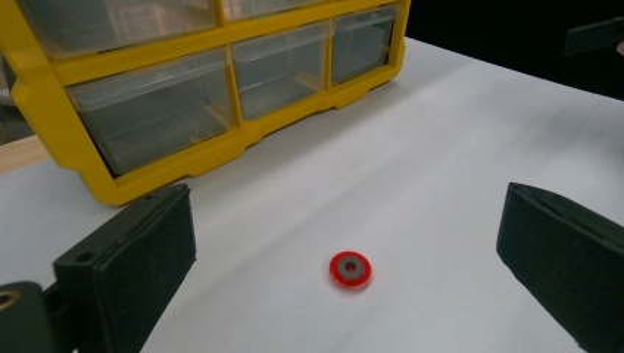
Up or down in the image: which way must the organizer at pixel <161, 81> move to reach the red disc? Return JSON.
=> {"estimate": "down"}
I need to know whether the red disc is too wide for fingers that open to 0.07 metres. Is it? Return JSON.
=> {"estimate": false}
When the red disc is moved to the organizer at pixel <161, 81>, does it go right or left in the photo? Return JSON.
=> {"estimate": "left"}
